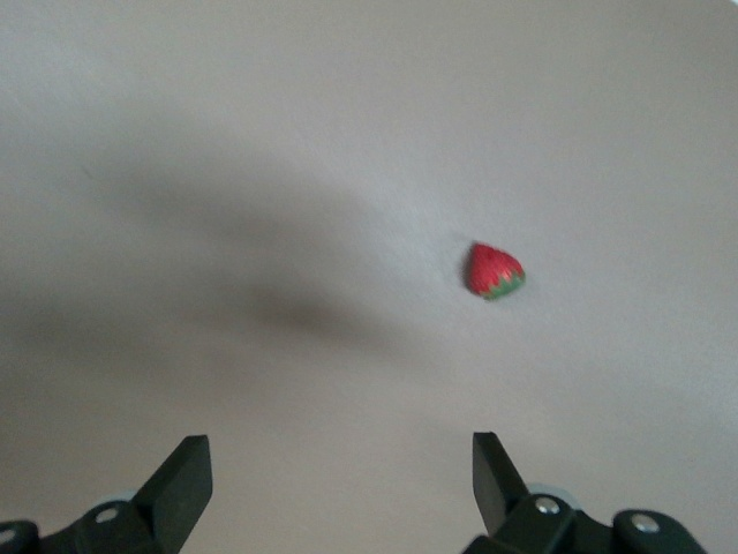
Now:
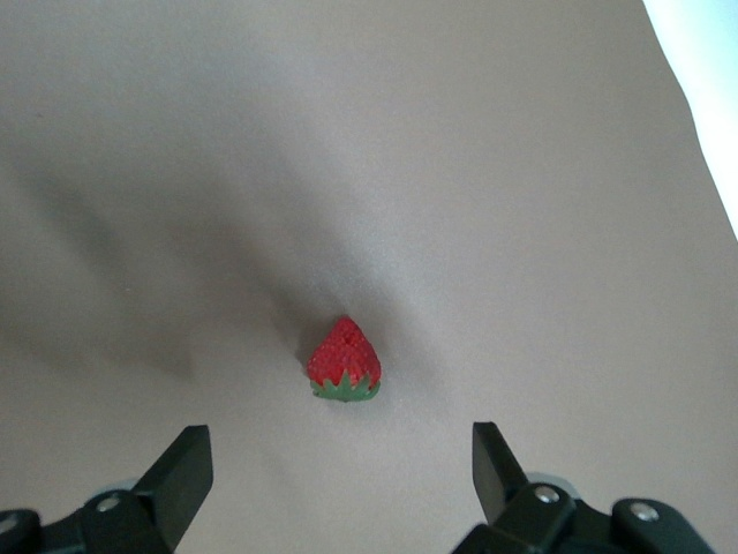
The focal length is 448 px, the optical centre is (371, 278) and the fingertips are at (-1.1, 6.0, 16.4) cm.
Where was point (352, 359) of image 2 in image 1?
[498, 266]
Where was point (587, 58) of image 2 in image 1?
out of view
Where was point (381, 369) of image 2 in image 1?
[519, 263]
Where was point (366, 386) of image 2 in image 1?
[516, 277]
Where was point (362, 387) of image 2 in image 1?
[515, 279]
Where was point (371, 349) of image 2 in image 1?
[506, 254]
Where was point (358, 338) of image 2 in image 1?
[494, 253]
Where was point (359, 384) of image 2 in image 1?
[512, 279]
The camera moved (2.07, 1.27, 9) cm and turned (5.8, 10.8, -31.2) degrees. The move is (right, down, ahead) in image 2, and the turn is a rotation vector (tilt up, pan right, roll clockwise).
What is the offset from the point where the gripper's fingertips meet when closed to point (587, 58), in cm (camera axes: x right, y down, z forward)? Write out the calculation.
Match in image 1: out of view, so can't triangulate
Depth by eye ≈ 21.7 cm
Right of the camera ≈ 10.6 cm
Down from the camera ≈ -10.8 cm
From the fingertips = (right, down, depth) − fingertips = (10.6, -10.8, 21.7) − (-1.1, 6.0, 16.4) = (11.7, -16.8, 5.3) cm
Between the fingers? no
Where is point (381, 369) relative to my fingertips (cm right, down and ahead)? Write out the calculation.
Match in image 1: (519, 263)
Lens distortion: small
Without the rotation = (519, 263) rotated by (-5.8, -10.8, 31.2) degrees = (410, 360)
Disparity in x = 410 − 381 = 29 px
Pixels from centre = 410 − 371 = 39 px
Depth = (focal length × move right − pixels from centre × move ahead) / disparity = (448 × 2.07 − 39 × 9) / 29 = (927.36 − 351) / 29 = 576.36 / 29 = 19.9 cm
Right of the camera = (x − centre x) × depth / focal length = (381 − 371) × 19.9 / 448 = 0.4 cm
Down from the camera = (y − centre y) × depth / focal length = (369 − 278) × 19.9 / 448 = 4.0 cm
From the fingertips = (right, down, depth) − fingertips = (0.4, 4.0, 19.9) − (-1.1, 6.0, 16.4) = (1.5, -2.0, 3.5) cm
Between the fingers? no
